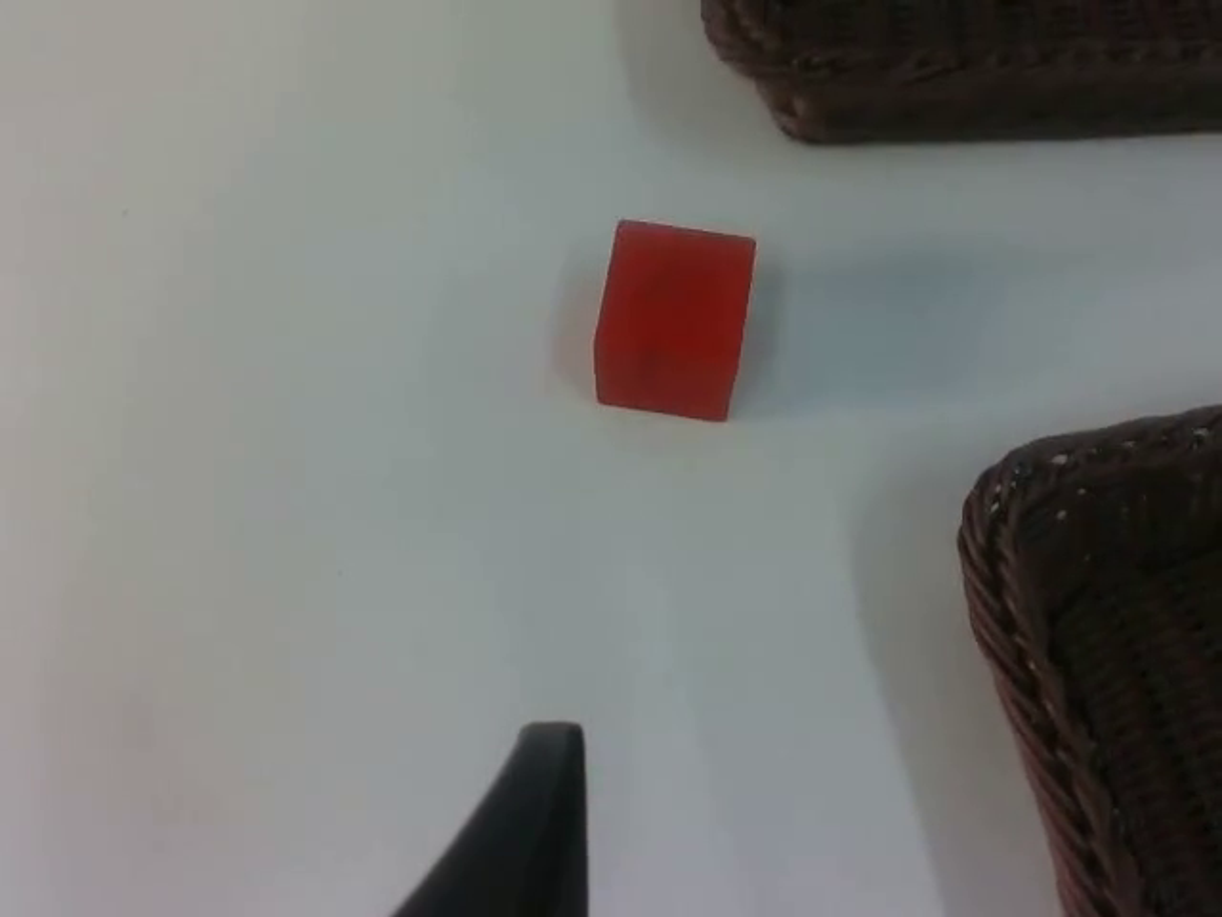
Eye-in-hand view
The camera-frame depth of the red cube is 0.387 m.
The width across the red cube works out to 0.048 m.
